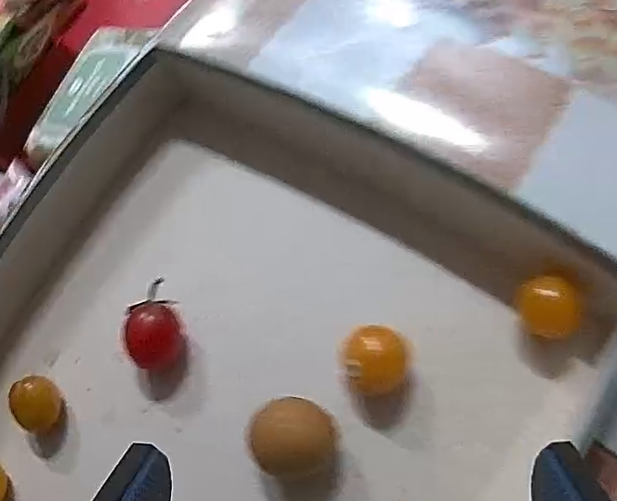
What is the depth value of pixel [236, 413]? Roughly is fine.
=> 0.19 m
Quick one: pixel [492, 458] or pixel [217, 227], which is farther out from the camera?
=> Pixel [217, 227]
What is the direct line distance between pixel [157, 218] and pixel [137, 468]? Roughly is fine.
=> 0.14 m
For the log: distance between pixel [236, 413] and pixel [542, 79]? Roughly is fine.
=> 0.18 m
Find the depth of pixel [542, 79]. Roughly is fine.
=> 0.22 m
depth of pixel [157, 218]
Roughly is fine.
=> 0.23 m
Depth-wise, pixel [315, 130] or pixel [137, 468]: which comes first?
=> Pixel [137, 468]
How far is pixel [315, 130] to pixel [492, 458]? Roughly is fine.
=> 0.13 m
